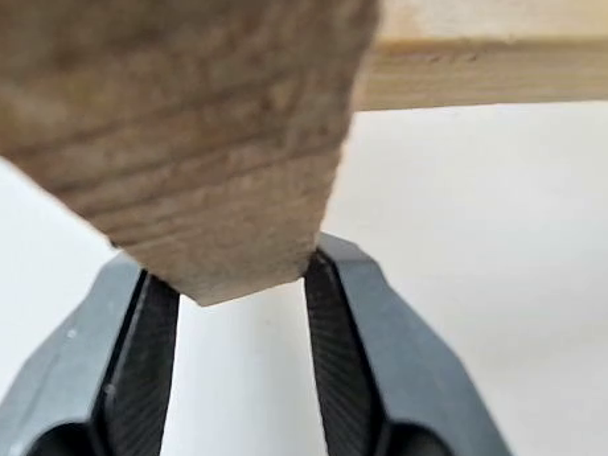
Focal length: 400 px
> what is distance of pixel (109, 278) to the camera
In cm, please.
about 6.8 centimeters
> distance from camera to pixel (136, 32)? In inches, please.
about 1.2 inches
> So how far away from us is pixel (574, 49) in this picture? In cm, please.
about 8.6 centimeters
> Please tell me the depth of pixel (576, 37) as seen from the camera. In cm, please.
about 8.5 centimeters
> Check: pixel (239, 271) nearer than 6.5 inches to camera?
yes
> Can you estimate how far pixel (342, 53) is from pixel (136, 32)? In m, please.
about 0.018 meters
